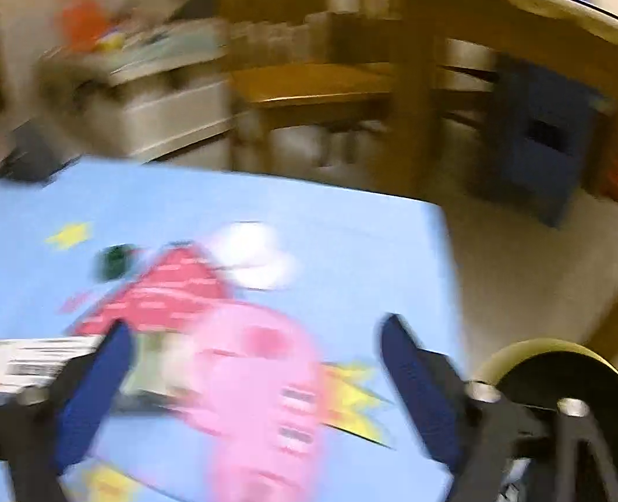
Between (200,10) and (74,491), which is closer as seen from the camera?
(74,491)

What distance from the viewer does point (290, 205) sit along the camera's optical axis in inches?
13.87

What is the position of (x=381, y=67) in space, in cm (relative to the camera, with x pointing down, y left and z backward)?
(-59.8, -26.1, -106.5)

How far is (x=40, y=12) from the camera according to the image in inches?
76.26

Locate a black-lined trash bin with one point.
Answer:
(599, 397)

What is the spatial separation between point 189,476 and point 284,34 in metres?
1.19

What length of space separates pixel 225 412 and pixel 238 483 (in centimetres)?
4.7

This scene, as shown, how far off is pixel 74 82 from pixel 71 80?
0.03 meters

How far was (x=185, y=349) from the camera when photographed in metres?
0.22

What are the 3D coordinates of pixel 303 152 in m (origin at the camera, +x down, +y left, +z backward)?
(-0.419, 0.017, -1.489)

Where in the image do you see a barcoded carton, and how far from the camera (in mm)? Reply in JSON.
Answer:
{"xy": [28, 365], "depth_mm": 162}

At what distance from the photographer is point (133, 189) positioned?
1.193ft

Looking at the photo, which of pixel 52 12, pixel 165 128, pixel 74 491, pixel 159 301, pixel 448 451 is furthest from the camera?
pixel 52 12

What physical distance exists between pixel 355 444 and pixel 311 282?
13.2 centimetres

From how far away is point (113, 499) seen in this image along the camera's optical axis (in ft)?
0.44

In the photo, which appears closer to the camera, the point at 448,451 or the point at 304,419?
the point at 448,451

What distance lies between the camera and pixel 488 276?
38.27 inches

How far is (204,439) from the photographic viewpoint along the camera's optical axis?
0.577 feet

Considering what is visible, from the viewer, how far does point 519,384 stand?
29.2cm
